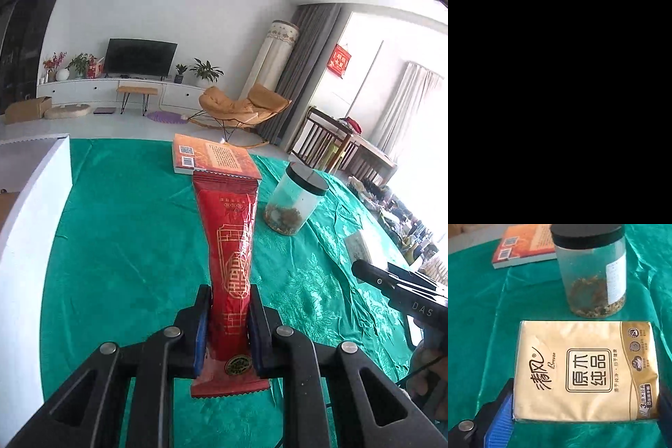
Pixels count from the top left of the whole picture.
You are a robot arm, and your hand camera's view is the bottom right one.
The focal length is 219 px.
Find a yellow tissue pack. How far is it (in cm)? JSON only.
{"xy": [586, 370], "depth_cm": 10.3}
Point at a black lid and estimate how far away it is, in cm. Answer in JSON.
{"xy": [588, 229], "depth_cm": 20.6}
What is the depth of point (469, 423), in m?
0.069
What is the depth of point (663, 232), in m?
0.431
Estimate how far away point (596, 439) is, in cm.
17.9
